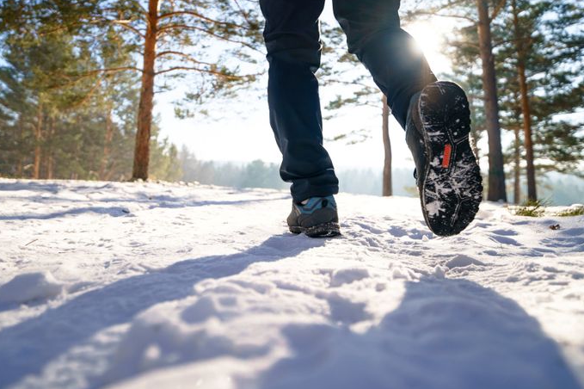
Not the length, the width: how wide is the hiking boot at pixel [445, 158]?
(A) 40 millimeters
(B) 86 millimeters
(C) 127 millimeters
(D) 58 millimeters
(C) 127 millimeters

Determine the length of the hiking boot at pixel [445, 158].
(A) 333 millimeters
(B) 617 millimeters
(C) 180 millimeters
(A) 333 millimeters

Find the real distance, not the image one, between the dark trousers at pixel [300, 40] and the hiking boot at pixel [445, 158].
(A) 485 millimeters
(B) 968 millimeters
(A) 485 millimeters

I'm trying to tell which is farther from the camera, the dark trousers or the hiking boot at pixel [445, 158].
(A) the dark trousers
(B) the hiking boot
(A) the dark trousers

